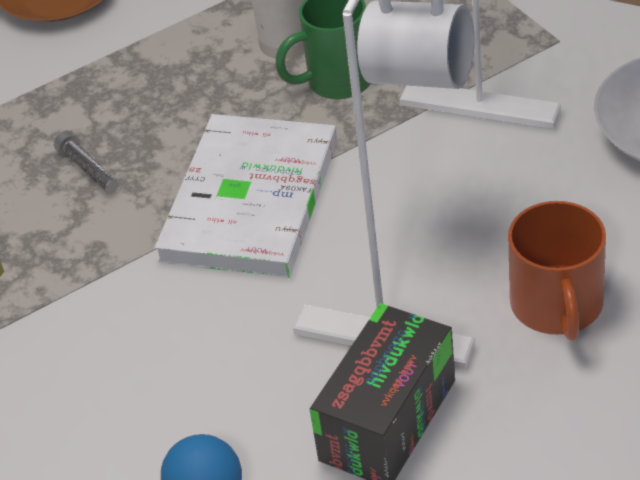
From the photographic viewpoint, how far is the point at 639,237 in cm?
150.6

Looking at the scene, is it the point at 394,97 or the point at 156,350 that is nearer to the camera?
the point at 156,350

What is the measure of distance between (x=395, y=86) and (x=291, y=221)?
23.3 cm

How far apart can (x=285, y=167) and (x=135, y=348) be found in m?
0.243

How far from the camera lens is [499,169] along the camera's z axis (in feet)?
5.208

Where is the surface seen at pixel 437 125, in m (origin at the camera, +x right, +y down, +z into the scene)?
(0.119, -0.116, 1.641)

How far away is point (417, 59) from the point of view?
1.338 meters

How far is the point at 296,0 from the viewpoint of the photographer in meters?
1.689

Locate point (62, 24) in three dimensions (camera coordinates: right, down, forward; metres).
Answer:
(-0.288, -0.241, 1.820)

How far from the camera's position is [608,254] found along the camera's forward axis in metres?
1.495

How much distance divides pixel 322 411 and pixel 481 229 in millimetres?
308

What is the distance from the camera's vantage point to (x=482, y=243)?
4.989 ft

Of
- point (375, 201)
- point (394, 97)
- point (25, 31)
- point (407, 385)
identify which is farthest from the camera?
point (25, 31)

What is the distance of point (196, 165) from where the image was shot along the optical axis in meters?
1.602

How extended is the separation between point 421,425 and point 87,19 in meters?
0.702

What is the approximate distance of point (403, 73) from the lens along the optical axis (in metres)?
1.352

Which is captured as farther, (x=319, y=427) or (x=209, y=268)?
(x=209, y=268)
